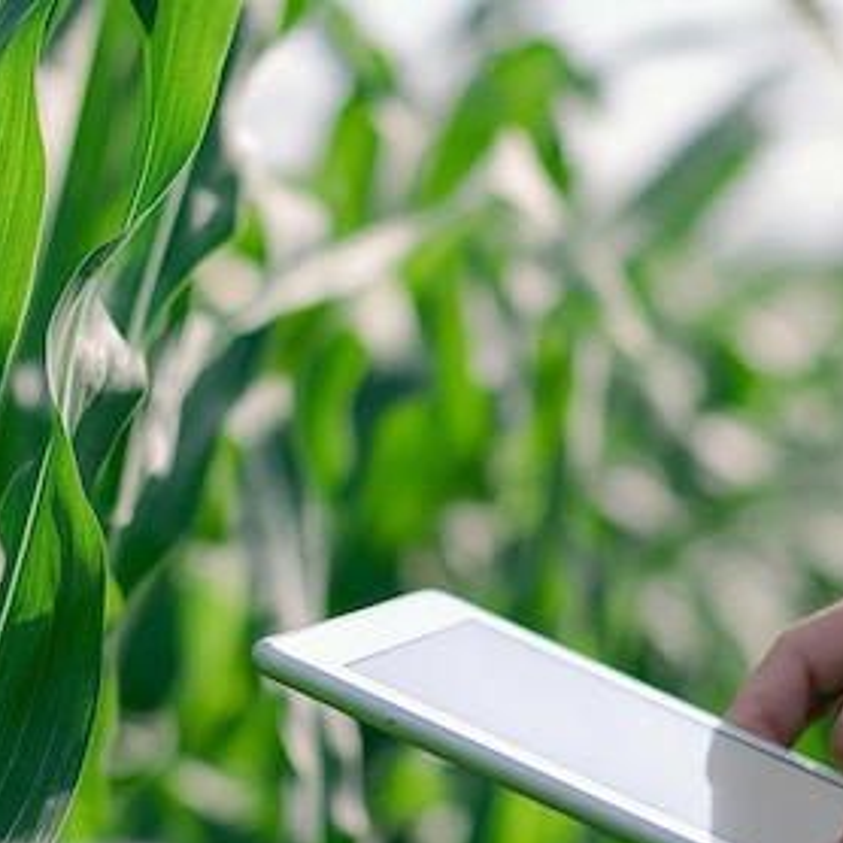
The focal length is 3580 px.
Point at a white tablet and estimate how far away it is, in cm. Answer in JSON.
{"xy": [571, 738], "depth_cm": 111.8}
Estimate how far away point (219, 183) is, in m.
1.17
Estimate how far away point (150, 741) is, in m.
1.60
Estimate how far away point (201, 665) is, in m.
1.61
